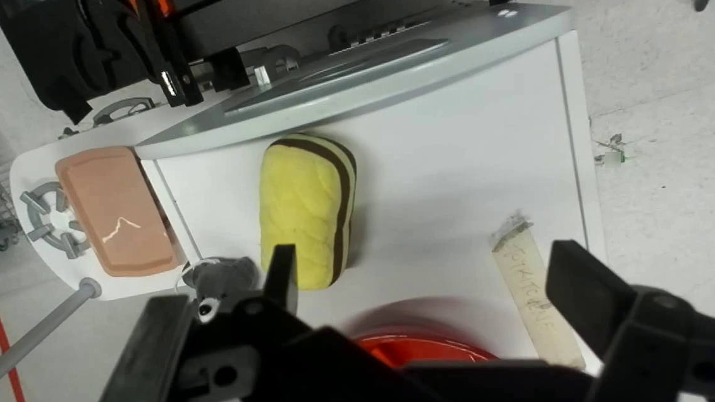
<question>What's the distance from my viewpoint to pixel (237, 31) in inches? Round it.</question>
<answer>15 inches</answer>
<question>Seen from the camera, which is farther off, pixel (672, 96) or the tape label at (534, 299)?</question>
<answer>pixel (672, 96)</answer>
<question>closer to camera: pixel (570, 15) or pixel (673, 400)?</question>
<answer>pixel (673, 400)</answer>
